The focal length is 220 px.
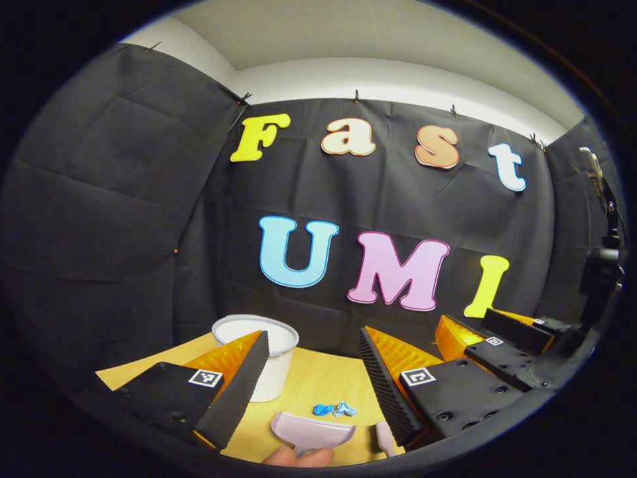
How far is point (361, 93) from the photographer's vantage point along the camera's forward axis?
0.798 metres

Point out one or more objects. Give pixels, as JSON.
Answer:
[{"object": "wooden desktop", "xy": [312, 384]}, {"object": "white garbage bin", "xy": [271, 358]}, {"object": "trash", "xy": [346, 409]}, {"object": "pale dustpan", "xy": [312, 431]}, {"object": "small broom", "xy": [385, 437]}]

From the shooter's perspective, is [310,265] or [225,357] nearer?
[225,357]

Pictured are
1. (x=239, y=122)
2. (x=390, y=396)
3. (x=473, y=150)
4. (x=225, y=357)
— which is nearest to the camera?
(x=390, y=396)

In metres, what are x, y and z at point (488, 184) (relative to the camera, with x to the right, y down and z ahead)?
(0.631, -0.233, 0.585)

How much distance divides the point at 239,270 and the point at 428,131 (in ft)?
3.330

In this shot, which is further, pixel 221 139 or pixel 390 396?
pixel 221 139

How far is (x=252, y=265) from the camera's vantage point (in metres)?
0.812

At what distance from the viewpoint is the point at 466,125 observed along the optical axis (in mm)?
641

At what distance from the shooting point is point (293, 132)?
2.712ft

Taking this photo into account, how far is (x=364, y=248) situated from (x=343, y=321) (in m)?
0.312

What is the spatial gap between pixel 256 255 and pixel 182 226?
1.132ft

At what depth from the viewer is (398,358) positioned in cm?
9.0

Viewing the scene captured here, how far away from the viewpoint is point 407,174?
0.703 m

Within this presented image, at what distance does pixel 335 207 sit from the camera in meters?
0.759

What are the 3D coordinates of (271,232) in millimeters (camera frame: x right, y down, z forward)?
(-176, -27, 797)

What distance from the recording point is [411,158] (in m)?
0.706

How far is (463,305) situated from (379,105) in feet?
3.207
